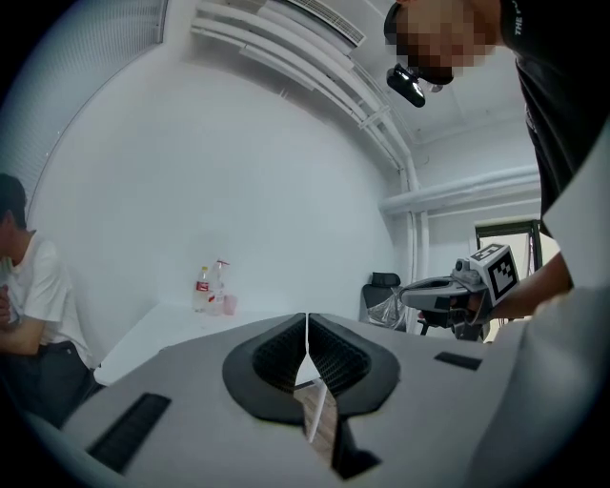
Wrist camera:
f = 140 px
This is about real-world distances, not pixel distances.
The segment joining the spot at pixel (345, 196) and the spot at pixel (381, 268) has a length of 3.6 feet.
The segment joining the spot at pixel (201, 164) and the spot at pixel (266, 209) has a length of 1.7 feet.
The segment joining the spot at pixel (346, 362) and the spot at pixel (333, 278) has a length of 4.1 feet.
